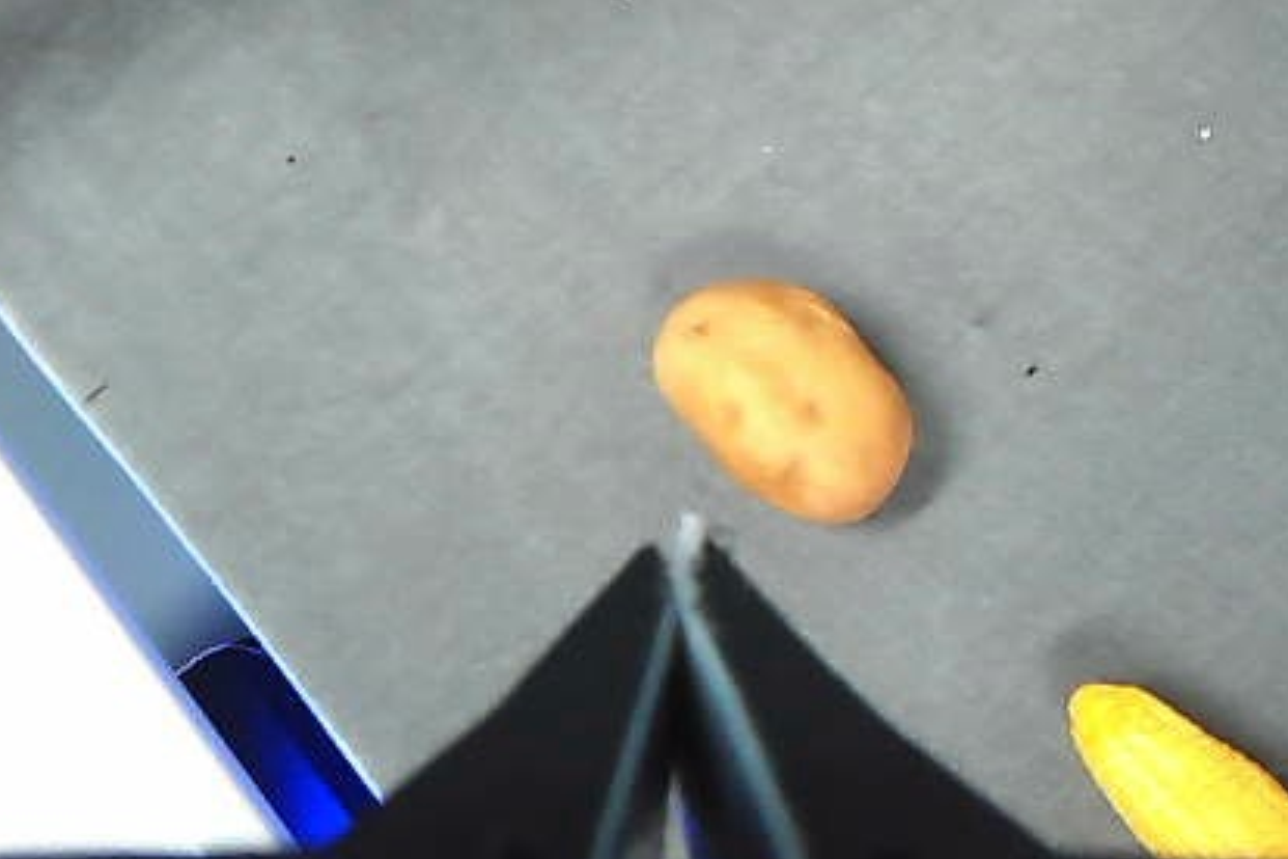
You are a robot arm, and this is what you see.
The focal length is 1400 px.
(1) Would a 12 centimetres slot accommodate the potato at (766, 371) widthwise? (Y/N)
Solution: Y
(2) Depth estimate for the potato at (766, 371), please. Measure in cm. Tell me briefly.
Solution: From the lens, the potato at (766, 371) is about 43.6 centimetres away.
